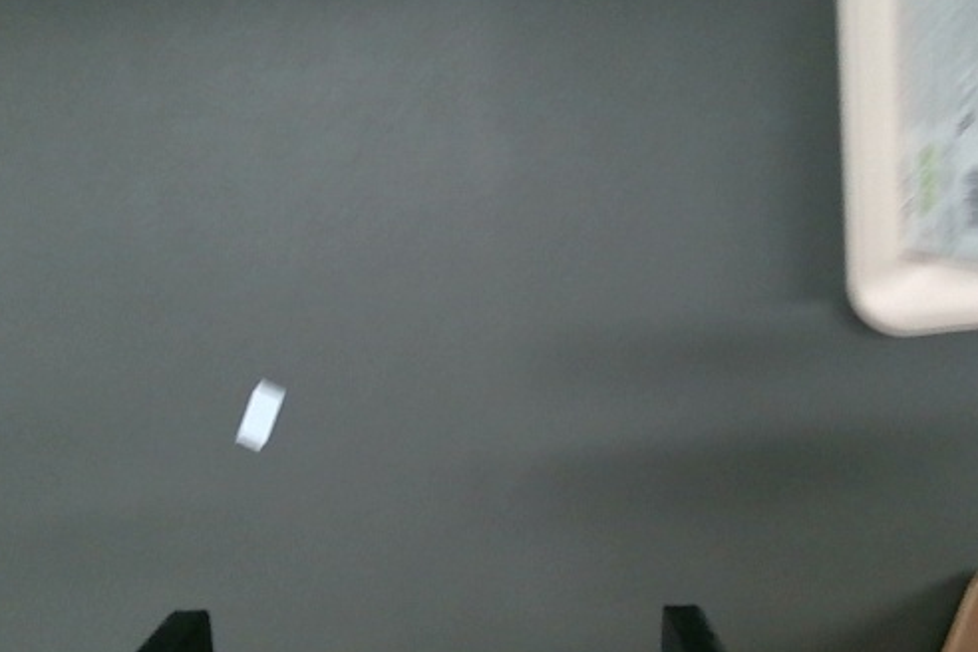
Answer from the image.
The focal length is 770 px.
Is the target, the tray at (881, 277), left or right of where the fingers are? right
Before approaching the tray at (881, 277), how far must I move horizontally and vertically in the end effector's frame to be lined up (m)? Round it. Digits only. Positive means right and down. (0.23, -0.06)
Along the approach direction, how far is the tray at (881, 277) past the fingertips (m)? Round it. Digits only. 0.28
